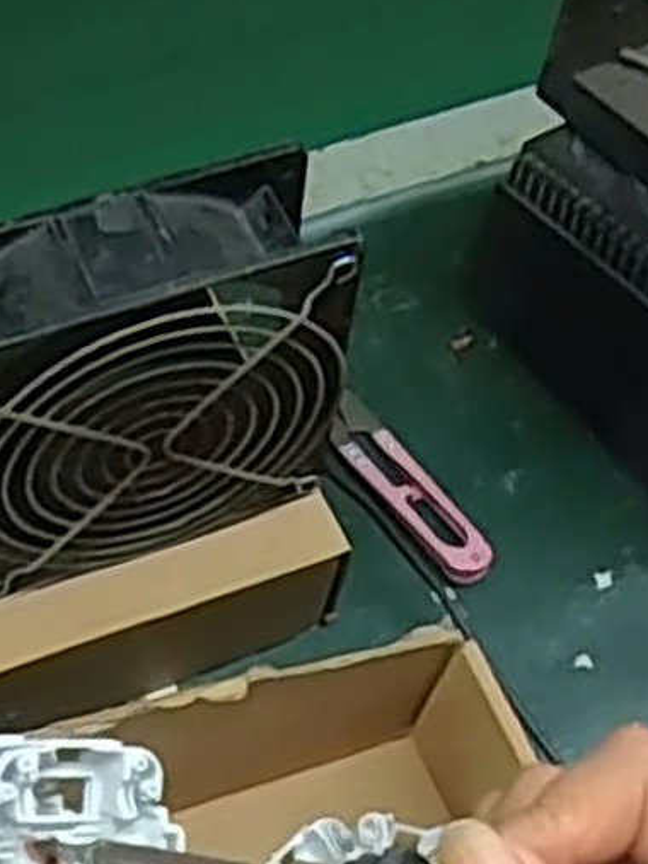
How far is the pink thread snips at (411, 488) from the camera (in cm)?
48.2
